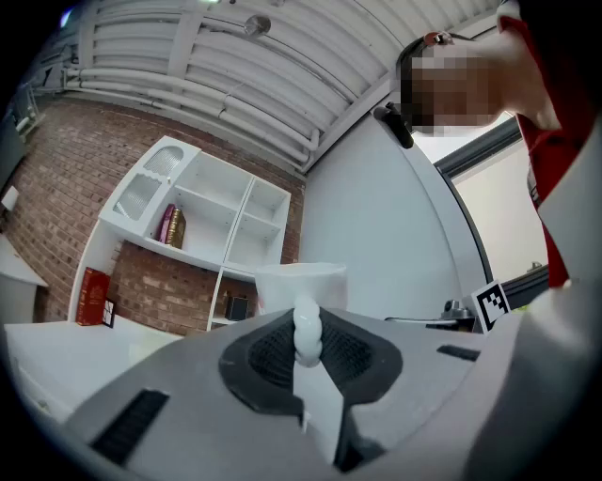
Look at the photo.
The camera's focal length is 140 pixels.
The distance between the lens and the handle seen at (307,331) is 3.6 inches.
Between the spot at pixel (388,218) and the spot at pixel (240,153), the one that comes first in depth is the spot at pixel (388,218).
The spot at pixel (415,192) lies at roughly 23.5 inches from the camera.
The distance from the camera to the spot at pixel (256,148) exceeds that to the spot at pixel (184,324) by 29.6 inches.
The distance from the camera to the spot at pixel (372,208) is 31.7 inches.
